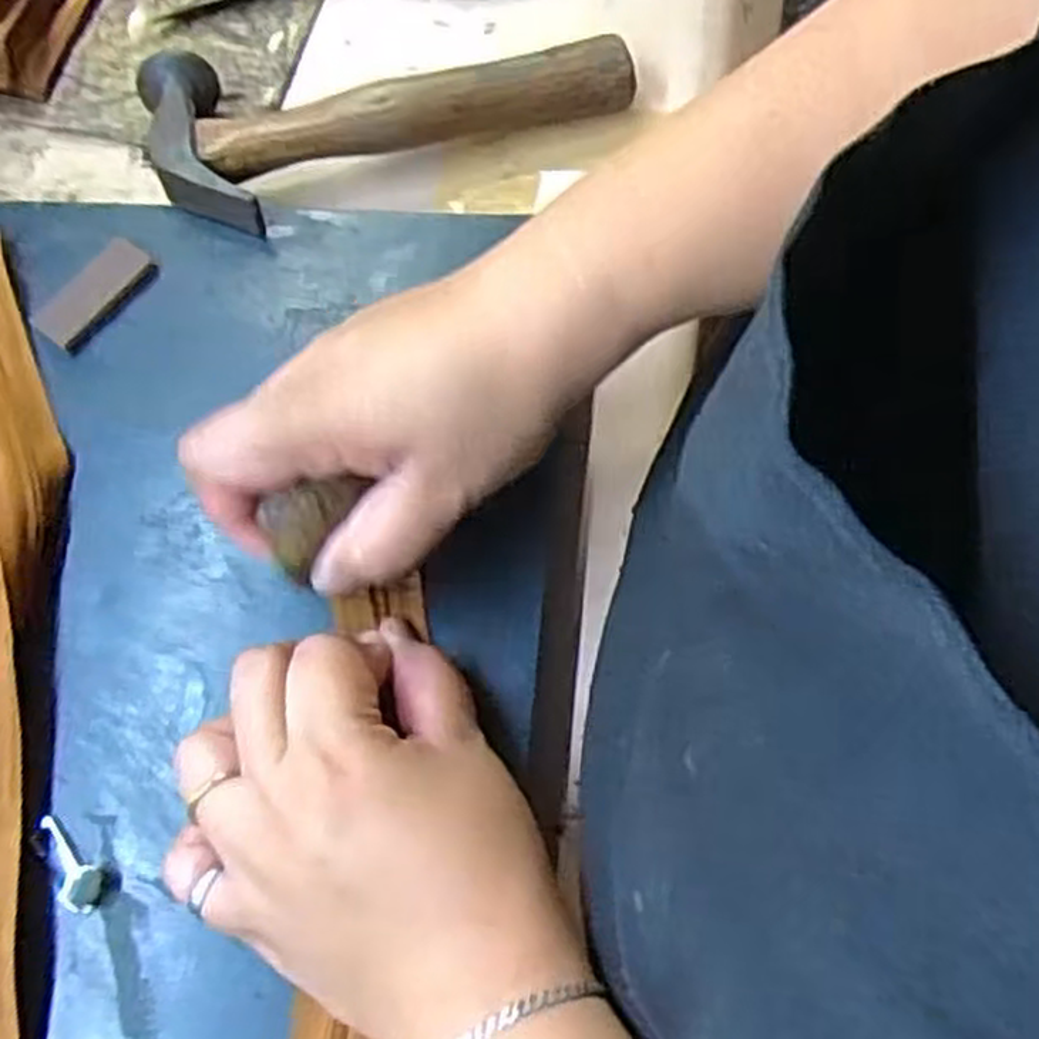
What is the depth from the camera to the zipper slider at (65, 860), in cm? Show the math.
Edge pixels: (39, 825), (103, 892)
Real span across the view ≈ 3.0 cm
Span in pixels = √((103 − 39)² + (892 − 825)²) = 93 px
Focal length ≈ 1040 px
Depth = focal length × real span ÷ span in pixels = 1040 × 3.0 ÷ 93 = 33.5 cm
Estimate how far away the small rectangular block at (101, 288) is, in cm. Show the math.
Edge pixels: (46, 340), (144, 250)
Real span across the view ≈ 5.2 cm
Span in pixels = √((144 − 46)² + (340 − 250)²) = 133 px
Depth = focal length × real span ÷ span in pixels = 1040 × 5.2 ÷ 133 = 40.7 cm
